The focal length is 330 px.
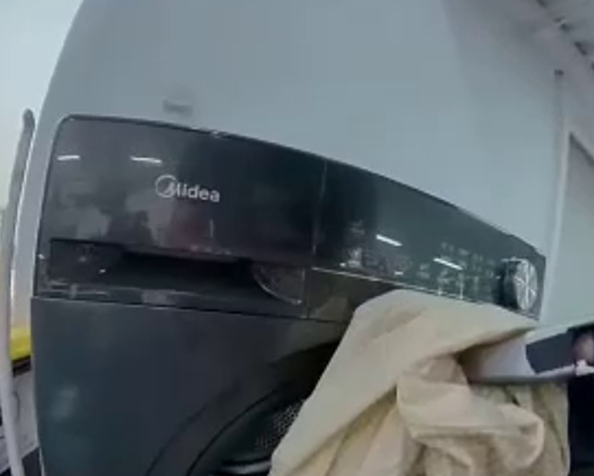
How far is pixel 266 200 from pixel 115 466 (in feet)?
0.793

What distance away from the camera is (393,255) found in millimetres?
294

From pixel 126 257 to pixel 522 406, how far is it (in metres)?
0.289

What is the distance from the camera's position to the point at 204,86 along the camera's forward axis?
101.9 cm

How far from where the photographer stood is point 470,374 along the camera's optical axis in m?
0.189

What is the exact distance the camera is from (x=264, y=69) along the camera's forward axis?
1089 millimetres

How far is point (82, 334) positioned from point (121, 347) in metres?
0.030

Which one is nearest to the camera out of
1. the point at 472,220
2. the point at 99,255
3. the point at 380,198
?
the point at 99,255

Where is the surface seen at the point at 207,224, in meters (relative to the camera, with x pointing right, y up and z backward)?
(-0.065, 0.011, -0.247)

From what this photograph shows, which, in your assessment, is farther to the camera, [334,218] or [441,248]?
[441,248]

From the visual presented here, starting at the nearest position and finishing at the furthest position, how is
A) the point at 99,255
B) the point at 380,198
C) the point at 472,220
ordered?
the point at 99,255
the point at 380,198
the point at 472,220

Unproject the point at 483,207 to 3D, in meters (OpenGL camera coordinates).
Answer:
(0.840, 0.180, -1.441)

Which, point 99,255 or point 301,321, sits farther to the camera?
point 301,321

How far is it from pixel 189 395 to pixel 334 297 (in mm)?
143

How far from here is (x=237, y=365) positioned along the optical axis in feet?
0.810

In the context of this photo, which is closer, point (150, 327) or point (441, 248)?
point (150, 327)

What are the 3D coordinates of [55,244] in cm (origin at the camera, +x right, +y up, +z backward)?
(-16.8, 0.5, -21.4)

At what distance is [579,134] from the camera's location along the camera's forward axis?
208.5cm

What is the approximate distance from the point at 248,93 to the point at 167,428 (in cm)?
103.5

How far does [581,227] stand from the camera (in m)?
2.161

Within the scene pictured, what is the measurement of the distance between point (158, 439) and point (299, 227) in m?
0.204

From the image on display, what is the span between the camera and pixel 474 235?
1.119ft

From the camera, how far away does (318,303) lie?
10.58 inches
